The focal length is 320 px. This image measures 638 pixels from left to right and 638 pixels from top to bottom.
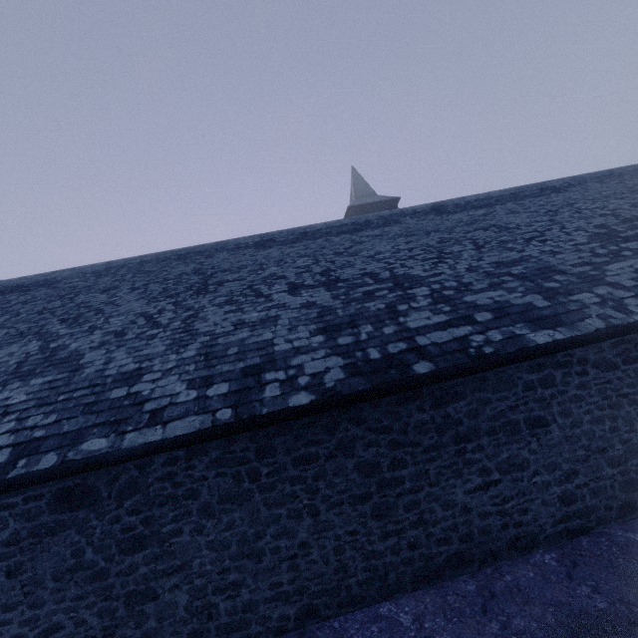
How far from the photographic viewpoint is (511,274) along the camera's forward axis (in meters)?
7.47

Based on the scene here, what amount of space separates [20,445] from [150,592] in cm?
290

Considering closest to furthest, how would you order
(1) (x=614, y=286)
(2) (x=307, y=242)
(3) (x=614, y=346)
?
(3) (x=614, y=346) → (1) (x=614, y=286) → (2) (x=307, y=242)

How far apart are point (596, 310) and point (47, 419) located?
31.9 feet

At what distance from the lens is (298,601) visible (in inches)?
174

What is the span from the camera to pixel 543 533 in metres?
4.82

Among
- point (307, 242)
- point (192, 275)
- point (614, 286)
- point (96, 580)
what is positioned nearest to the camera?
point (96, 580)

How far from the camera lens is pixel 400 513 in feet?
15.5

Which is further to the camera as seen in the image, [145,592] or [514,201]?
[514,201]

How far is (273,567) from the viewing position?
4480mm

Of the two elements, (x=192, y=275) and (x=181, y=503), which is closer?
(x=181, y=503)

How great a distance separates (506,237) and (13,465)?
12.0 metres

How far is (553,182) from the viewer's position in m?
13.6

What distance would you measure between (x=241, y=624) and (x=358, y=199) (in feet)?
85.2

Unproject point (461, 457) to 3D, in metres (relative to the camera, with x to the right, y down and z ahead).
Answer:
(2.21, 2.15, 4.96)

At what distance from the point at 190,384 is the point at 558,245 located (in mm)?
9620

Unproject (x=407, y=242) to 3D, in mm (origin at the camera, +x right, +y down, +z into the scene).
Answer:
(2839, -2454, 10266)

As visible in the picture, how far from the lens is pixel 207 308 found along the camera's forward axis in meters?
7.73

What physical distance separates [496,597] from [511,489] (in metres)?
1.43

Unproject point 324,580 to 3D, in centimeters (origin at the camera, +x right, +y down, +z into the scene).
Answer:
(8, 369, 450)

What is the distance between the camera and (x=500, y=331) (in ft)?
18.6

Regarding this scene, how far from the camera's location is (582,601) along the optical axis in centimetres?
375
